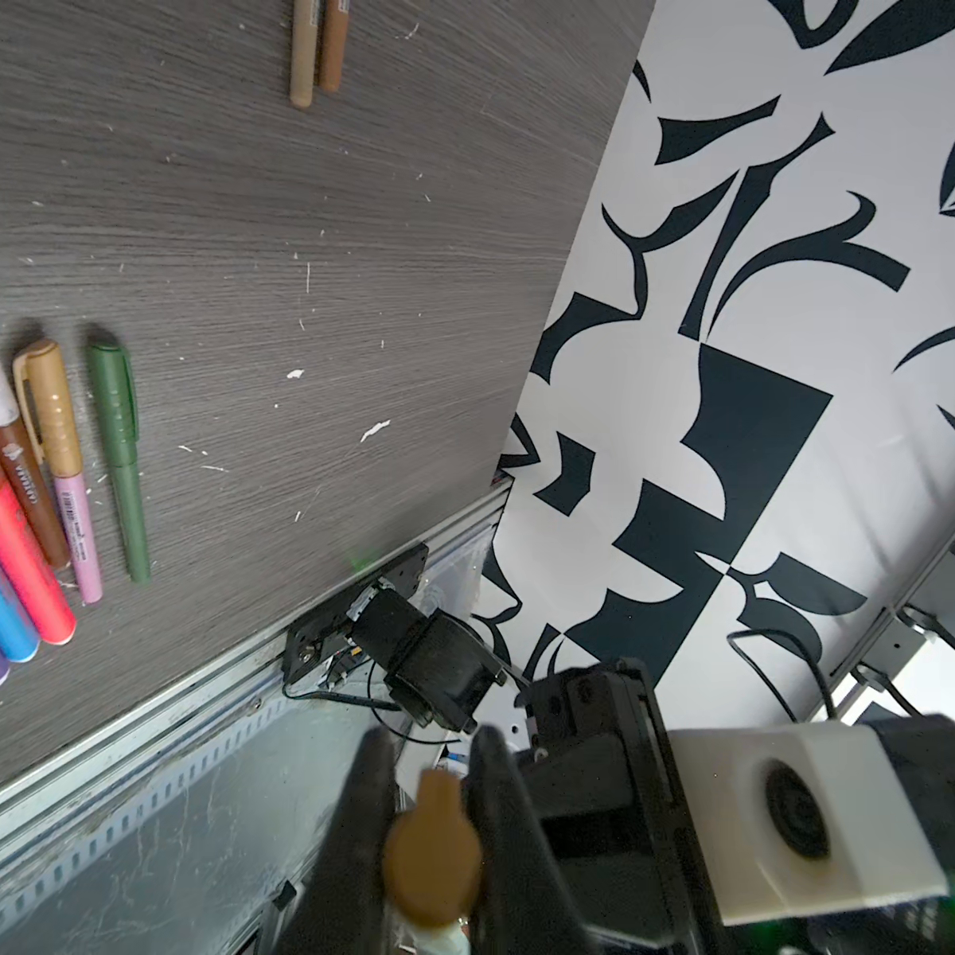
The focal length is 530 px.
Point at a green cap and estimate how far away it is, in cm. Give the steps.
Position in the image: (106, 356)
Edges: (106, 343), (126, 465)
Size in the image = sqrt((126 - 106)^2 + (465 - 343)^2) = 124 px
Real size ≈ 5.7 cm
Depth = focal length * real size / size in the image = 530 * 5.7 / 124 = 24.4 cm
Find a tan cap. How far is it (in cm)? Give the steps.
Position in the image: (37, 363)
Edges: (32, 345), (62, 477)
Size in the image = sqrt((62 - 32)^2 + (477 - 345)^2) = 135 px
Real size ≈ 5.6 cm
Depth = focal length * real size / size in the image = 530 * 5.6 / 135 = 22.0 cm
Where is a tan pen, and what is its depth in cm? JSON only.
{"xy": [334, 34], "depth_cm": 25.0}
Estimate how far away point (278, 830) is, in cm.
63.9
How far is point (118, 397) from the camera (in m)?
0.24
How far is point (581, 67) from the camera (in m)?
0.45
